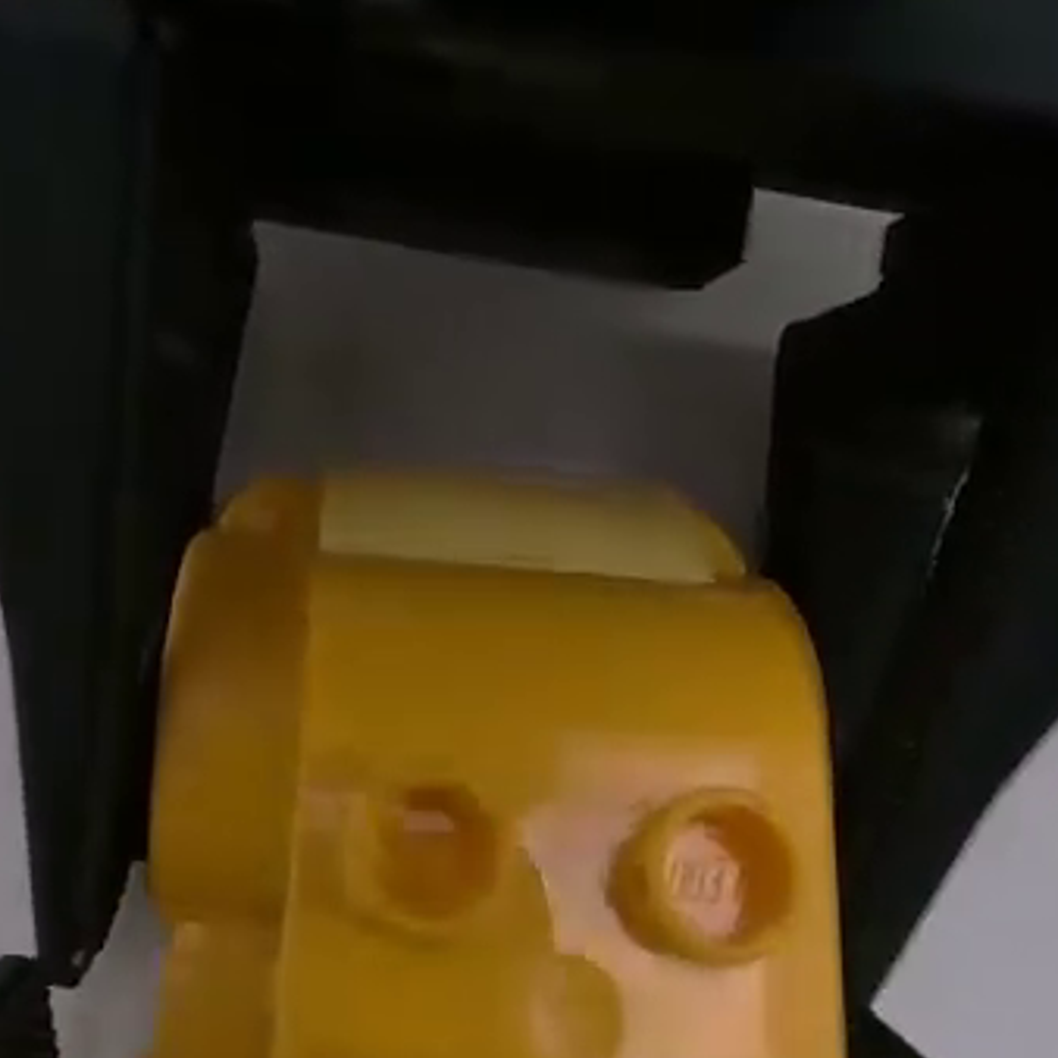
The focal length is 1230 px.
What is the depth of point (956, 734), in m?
0.089
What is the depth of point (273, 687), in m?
0.087
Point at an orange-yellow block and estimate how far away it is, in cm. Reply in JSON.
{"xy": [496, 1047], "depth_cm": 6.9}
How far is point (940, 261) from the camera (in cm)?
10.6
